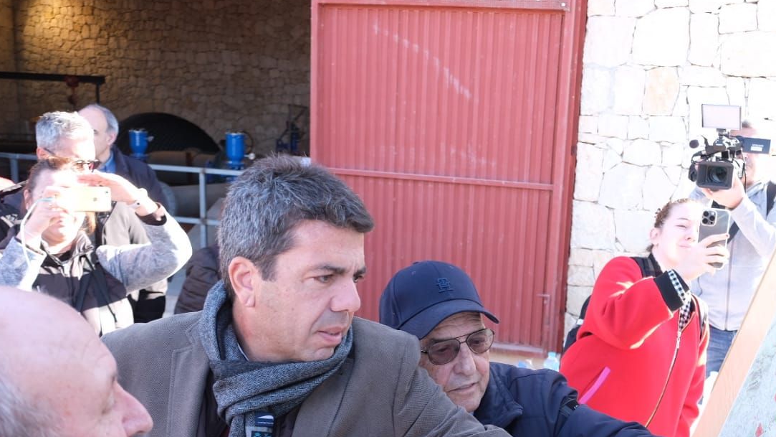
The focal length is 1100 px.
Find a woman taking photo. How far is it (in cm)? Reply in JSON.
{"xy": [645, 346], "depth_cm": 290.6}
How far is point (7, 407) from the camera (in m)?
1.315
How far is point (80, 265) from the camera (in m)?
3.321
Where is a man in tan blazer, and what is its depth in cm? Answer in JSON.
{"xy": [329, 433], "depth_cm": 186.3}
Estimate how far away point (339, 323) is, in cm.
192.6
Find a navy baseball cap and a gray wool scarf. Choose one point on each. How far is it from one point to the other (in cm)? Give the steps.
Navy baseball cap: pixel (428, 298), depth ≈ 221.2 cm
Gray wool scarf: pixel (251, 407), depth ≈ 184.9 cm
Difference in the image plane ≈ 33.3 cm
Depth difference = 221.2 − 184.9 = 36.3 cm
Straight-line distance = √(difference in the image plane² + depth difference²) = √(33.3² + 36.3²) = 49.3 cm
